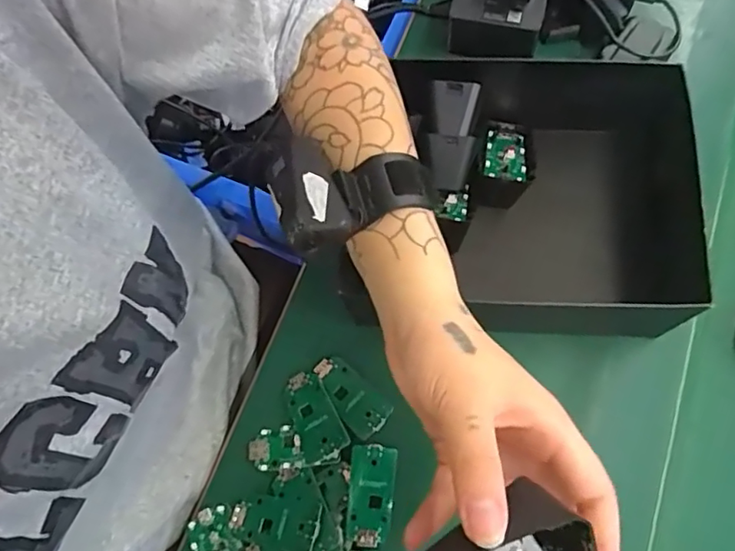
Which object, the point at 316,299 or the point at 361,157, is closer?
the point at 361,157

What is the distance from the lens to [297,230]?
0.272 meters

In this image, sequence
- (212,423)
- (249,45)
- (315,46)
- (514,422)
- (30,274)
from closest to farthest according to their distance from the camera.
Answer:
(30,274) → (514,422) → (249,45) → (315,46) → (212,423)

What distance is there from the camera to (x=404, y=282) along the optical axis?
0.918ft

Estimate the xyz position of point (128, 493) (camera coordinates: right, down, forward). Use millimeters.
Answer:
(-153, 141, 370)

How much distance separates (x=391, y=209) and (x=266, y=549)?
0.243 m

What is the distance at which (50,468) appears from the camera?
249mm

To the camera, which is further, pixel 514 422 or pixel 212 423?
pixel 212 423

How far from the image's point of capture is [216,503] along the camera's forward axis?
0.395m

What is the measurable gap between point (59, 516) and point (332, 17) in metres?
0.295

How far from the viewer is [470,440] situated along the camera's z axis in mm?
219

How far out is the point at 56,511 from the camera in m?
0.265

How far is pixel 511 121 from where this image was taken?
44.5 cm

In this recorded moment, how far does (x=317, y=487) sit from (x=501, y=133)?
30.6 centimetres

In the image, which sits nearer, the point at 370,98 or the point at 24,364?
the point at 24,364

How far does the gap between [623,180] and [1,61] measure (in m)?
0.398

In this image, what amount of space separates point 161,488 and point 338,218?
0.779 ft

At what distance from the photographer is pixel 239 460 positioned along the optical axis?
0.404 meters

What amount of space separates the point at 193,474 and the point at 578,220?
35.9cm

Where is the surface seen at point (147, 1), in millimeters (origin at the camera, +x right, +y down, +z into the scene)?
(-96, -121, 252)

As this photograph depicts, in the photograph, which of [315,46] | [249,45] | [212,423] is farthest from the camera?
[212,423]

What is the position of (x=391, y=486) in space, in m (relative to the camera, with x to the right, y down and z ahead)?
(0.017, 0.147, 0.383)

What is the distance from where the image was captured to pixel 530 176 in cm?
41.5
